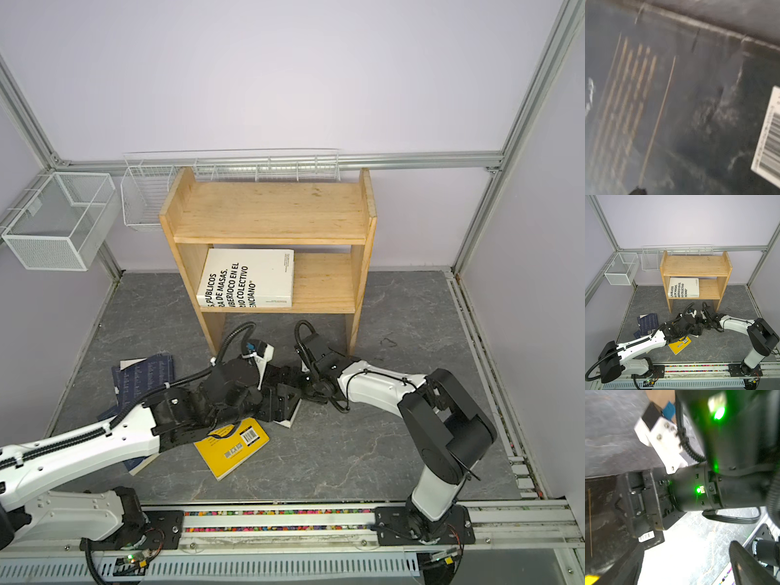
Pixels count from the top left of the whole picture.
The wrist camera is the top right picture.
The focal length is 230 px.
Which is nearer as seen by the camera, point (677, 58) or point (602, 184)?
point (677, 58)

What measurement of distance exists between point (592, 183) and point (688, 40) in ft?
0.433

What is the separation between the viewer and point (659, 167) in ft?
0.497

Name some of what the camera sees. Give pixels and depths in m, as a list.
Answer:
- black book (697, 121): 0.129 m

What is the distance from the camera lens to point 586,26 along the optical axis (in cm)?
20.3

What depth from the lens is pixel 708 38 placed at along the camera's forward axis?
12.1cm

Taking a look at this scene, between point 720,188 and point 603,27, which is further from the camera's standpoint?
point 603,27

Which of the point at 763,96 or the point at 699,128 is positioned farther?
the point at 699,128

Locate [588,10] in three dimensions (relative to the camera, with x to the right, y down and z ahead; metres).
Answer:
(-0.070, -0.065, 0.201)

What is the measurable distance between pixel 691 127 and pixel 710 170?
24 millimetres

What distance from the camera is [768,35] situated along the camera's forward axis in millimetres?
111

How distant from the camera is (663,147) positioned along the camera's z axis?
0.485 feet

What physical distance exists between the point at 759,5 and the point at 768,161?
0.072 meters

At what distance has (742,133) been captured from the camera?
0.110 meters

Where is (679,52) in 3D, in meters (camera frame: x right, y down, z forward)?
(-0.001, -0.024, 0.136)

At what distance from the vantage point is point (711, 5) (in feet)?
0.437

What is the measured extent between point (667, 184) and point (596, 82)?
93mm

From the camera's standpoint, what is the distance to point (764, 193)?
0.341 feet
